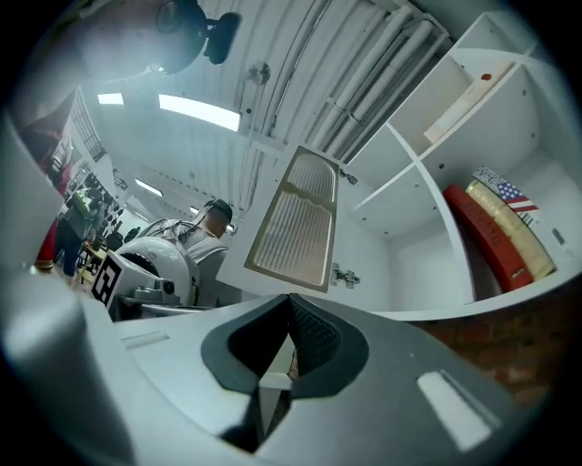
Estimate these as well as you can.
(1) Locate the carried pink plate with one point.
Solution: can't see any carried pink plate
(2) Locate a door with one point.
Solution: (296, 223)
